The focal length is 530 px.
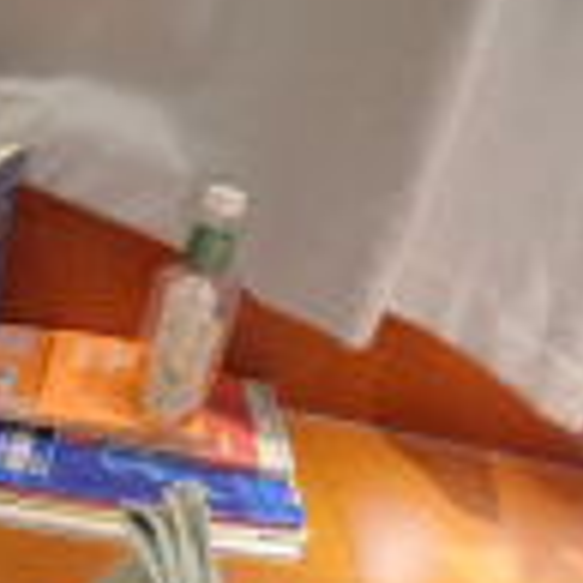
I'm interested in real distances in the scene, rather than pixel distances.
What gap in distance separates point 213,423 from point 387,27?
39.1cm

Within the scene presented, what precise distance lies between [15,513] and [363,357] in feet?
1.399

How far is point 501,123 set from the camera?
1.690ft

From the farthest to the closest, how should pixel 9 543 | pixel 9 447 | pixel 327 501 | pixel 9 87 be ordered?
pixel 327 501
pixel 9 87
pixel 9 447
pixel 9 543

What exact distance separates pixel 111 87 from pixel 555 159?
0.448 meters

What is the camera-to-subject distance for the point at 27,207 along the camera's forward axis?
0.463 m

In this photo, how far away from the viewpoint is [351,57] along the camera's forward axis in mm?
407

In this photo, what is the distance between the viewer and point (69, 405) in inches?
15.88

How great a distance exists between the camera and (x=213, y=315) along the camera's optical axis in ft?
1.288

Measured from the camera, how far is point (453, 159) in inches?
20.85

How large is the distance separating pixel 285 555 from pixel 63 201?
1.269 feet

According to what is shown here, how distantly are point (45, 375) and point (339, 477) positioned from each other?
0.321 m

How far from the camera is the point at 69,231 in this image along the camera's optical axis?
0.485 metres

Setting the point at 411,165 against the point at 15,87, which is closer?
the point at 411,165

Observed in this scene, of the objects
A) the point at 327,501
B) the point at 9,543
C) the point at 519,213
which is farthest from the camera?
the point at 519,213

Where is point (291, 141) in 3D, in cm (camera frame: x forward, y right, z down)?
(44.4, 0.3, -13.2)

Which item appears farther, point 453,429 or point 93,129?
point 453,429

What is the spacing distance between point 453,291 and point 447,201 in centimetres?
10.1

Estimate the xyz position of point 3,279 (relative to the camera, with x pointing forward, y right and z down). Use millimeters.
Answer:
(473, -283, -26)

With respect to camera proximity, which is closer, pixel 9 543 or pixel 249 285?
pixel 9 543

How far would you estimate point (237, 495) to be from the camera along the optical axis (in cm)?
42.0

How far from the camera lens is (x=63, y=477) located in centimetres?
36.1

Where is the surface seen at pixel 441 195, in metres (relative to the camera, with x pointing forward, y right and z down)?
(0.548, 0.162, -0.110)
